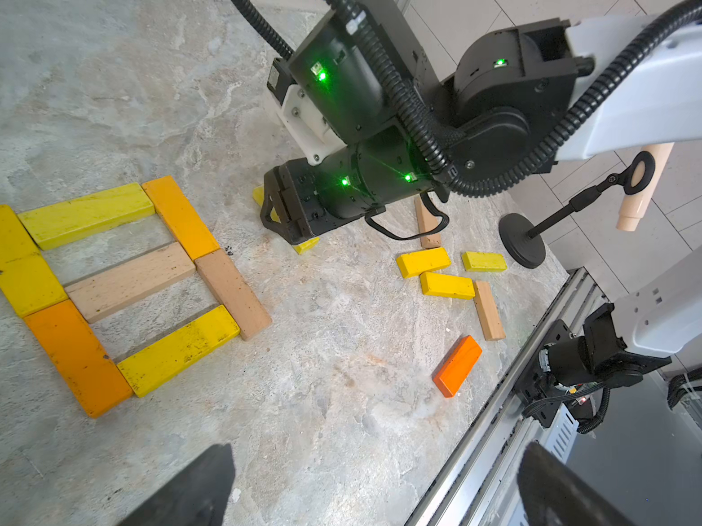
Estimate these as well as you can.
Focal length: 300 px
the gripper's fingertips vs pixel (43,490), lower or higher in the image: Higher.
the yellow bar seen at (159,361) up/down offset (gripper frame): Down: 8 centimetres.
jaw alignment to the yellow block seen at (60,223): Left: 26 centimetres, up: 2 centimetres.
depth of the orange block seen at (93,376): 22 centimetres.
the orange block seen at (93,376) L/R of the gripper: Left.
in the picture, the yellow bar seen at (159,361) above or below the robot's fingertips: Above.
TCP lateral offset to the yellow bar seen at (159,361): Left: 18 centimetres.
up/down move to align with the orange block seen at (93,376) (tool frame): Down: 7 centimetres.
